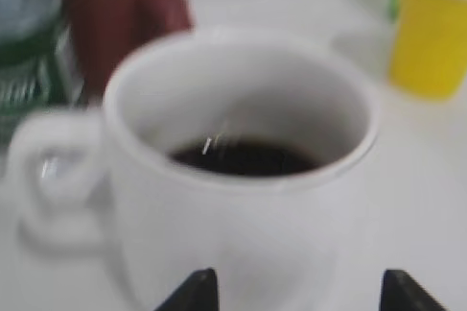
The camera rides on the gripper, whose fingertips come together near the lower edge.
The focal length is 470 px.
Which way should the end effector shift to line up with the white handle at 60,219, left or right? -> left
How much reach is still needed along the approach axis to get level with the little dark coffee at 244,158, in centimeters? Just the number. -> 8.1
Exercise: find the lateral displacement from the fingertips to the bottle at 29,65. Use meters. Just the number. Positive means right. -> -0.101
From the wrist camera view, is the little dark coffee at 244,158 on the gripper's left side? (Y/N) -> Y
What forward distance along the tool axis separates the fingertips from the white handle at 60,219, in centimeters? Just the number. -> 5.3
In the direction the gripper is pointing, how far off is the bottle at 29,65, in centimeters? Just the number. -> 8.2
